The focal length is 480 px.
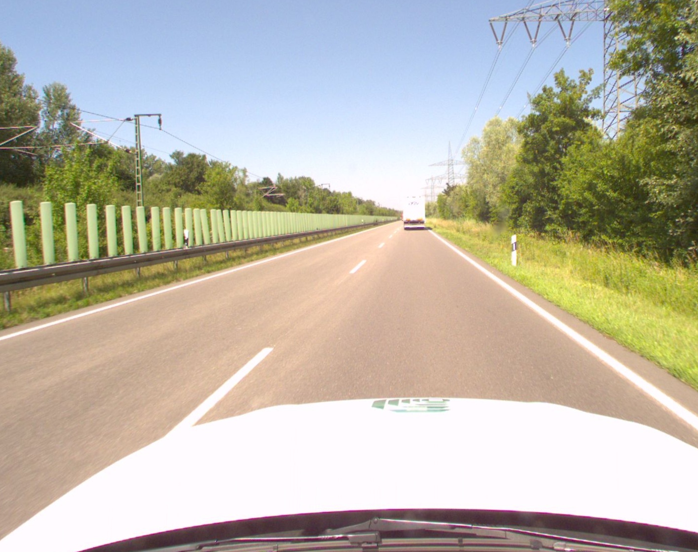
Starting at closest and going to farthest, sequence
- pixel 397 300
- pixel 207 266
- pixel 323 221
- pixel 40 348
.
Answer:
pixel 40 348 → pixel 397 300 → pixel 207 266 → pixel 323 221

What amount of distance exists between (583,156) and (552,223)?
189 inches

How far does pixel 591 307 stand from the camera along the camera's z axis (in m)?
7.22

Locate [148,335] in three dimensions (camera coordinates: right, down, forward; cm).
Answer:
(-265, 75, 700)

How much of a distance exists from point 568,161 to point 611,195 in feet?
16.9

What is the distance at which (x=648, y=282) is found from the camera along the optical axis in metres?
8.38

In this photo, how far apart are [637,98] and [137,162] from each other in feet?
90.3

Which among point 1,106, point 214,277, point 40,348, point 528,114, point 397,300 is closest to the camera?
point 40,348

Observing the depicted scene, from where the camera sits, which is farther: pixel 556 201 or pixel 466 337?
pixel 556 201

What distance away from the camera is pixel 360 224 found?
6598 centimetres

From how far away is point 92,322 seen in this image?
8.16 m

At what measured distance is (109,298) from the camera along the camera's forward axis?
10.7 m

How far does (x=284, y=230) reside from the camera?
2712 cm

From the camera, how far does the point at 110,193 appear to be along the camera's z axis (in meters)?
17.2

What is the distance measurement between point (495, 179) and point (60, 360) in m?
40.3

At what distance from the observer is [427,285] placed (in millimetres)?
10869

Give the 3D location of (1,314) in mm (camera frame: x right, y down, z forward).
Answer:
(-5463, 546, 8539)

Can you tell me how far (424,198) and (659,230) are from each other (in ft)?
136

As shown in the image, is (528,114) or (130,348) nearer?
(130,348)

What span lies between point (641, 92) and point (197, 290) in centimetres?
1223

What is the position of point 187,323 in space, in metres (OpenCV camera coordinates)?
(-2.40, 0.67, 7.86)

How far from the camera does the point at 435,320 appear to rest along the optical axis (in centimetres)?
713

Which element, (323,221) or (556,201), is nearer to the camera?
(556,201)
